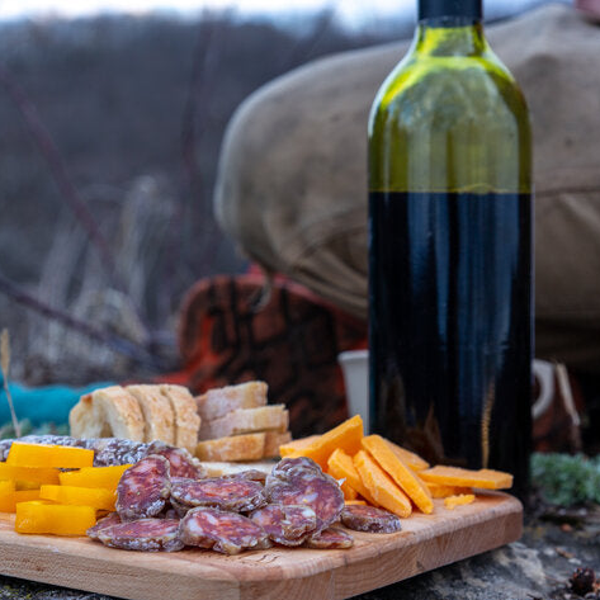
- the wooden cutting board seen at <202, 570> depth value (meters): 0.684
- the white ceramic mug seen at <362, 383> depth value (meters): 0.999
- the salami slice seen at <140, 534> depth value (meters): 0.712
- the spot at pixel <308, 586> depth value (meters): 0.689
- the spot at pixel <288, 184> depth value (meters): 1.182
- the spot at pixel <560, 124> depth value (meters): 1.062
